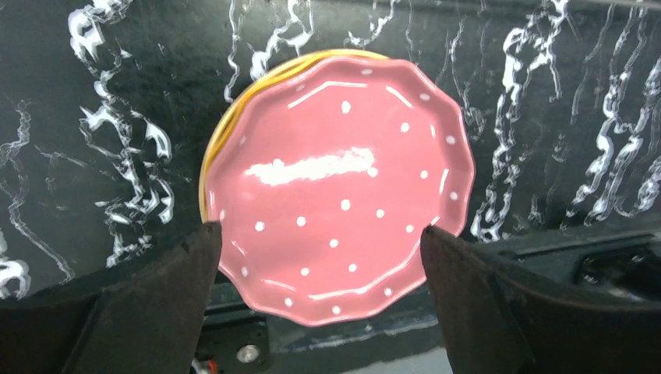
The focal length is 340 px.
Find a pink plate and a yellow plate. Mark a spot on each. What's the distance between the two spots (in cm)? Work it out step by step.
Pink plate: at (341, 169), depth ≈ 23.4 cm
Yellow plate: at (297, 65), depth ≈ 19.4 cm
Difference across the image ≈ 6.4 cm
Depth difference = 23.4 − 19.4 = 4.0 cm
Straight-line distance = √(difference across the image² + depth difference²) = √(6.4² + 4.0²) = 7.5 cm
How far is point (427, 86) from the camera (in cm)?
21.8
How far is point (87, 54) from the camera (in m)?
0.208
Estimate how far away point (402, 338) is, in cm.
40.0
